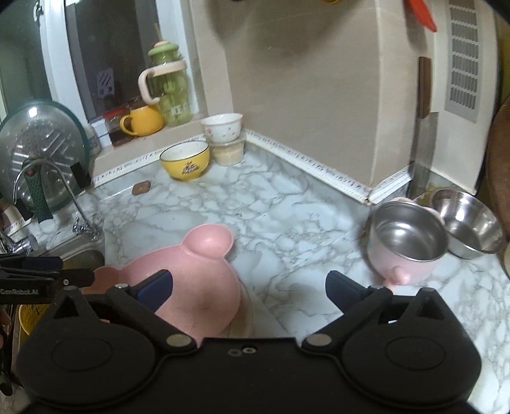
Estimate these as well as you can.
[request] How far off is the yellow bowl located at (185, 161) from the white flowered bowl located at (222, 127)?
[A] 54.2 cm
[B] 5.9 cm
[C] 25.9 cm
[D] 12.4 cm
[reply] D
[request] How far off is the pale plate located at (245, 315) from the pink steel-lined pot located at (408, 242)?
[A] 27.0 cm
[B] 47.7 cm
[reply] A
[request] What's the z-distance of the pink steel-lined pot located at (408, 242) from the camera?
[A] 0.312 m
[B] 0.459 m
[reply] A
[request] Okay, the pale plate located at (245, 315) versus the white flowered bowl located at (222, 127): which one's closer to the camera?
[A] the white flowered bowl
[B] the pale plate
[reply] B
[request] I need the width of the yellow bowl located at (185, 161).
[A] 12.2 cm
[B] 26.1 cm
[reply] A
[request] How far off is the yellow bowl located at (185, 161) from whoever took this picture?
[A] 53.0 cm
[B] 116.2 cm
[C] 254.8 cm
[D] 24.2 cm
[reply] A
